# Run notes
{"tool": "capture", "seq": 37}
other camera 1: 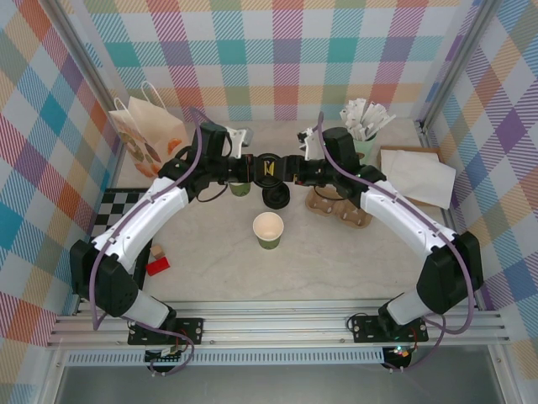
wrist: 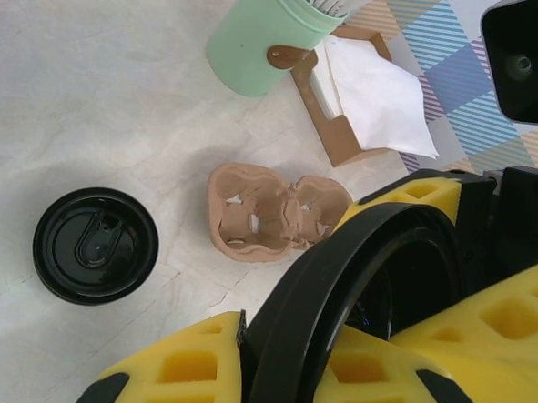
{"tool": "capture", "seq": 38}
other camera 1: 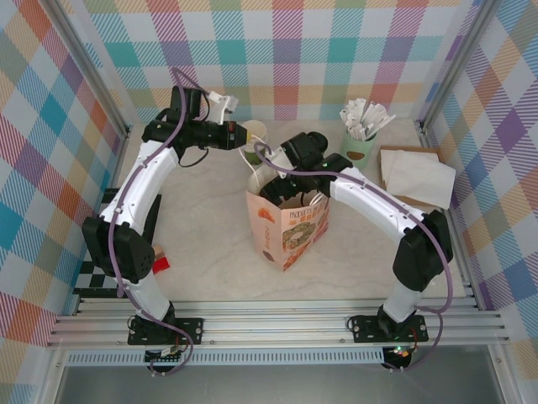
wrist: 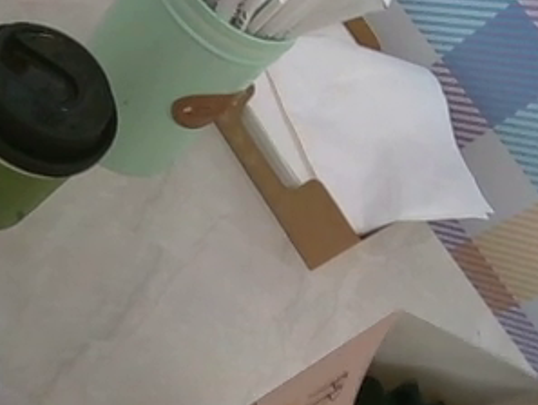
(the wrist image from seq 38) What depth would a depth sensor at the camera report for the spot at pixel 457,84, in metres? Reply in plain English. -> 0.766 m or so.
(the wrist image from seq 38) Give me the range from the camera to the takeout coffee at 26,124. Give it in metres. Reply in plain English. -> It's about 0.336 m away.
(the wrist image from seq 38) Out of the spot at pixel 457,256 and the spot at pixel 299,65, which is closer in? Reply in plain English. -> The spot at pixel 299,65 is the nearer one.
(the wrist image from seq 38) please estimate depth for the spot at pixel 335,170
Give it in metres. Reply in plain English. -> About 0.610 m from the camera.
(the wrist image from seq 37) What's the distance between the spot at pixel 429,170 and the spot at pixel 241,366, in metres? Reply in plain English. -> About 0.119 m apart.
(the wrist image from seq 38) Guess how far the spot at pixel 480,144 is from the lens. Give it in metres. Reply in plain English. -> 0.775 m or so.
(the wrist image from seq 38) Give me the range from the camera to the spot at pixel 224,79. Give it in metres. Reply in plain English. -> The spot at pixel 224,79 sits about 0.452 m away.
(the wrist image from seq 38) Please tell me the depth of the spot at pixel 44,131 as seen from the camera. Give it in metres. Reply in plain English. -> It's 0.341 m away.
